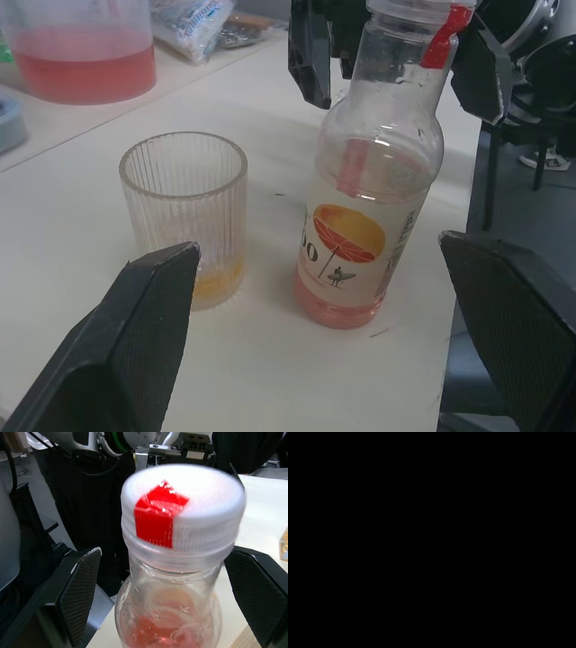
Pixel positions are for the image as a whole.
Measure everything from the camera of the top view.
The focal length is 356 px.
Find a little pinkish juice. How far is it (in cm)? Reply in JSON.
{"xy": [337, 305], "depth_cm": 20.9}
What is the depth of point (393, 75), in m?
0.142
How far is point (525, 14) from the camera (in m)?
0.247
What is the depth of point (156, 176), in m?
0.212
